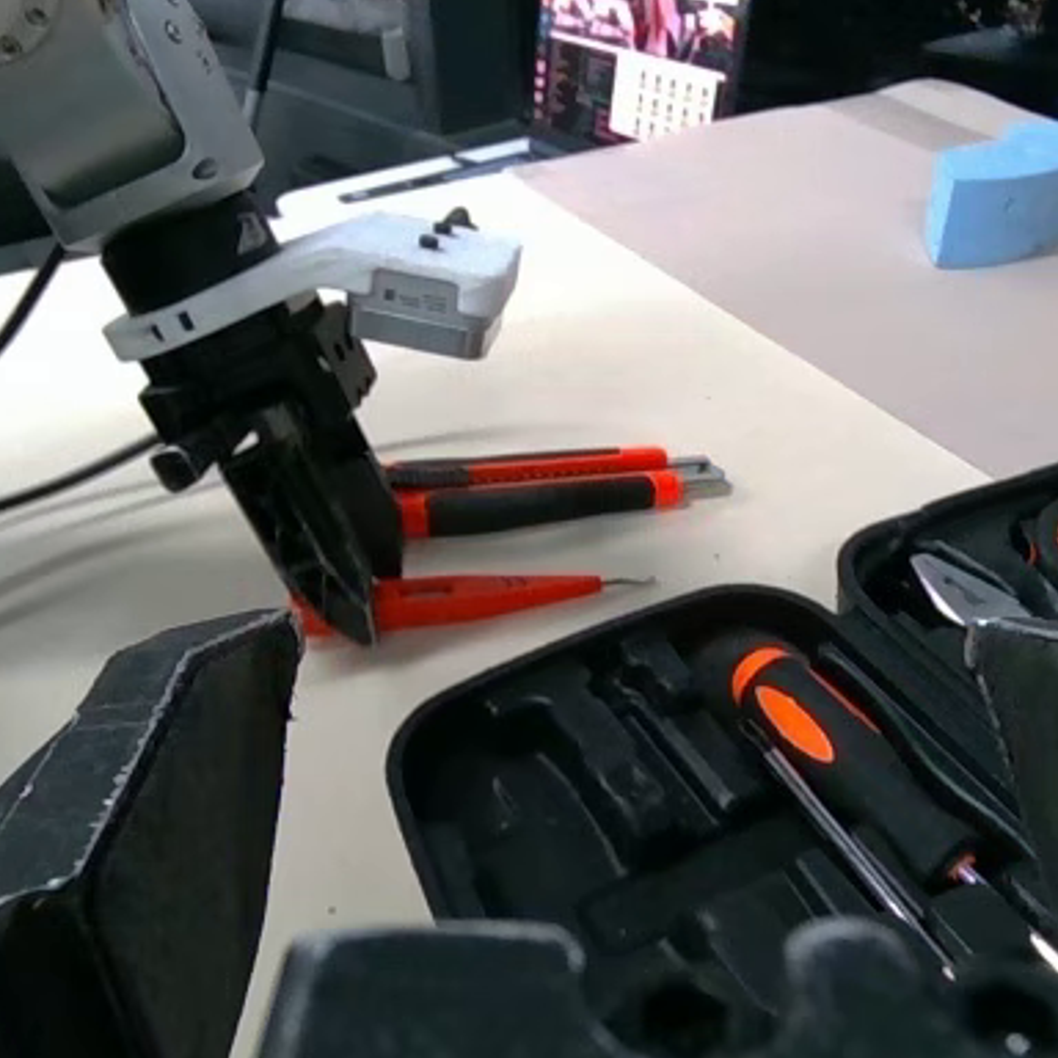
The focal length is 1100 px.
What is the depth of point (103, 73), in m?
0.26
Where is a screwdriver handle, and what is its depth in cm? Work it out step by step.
Position in the image: (759, 681)
Endpoints: (808, 784), (866, 718)
Size in pixels = sqrt((866 - 808)^2 + (784 - 718)^2) = 88 px
Physical size: about 2.4 cm
Depth = focal length * physical size / size in pixels = 1100 * 2.4 / 88 = 30.0 cm
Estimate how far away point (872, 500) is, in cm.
41.0
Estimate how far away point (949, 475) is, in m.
0.42
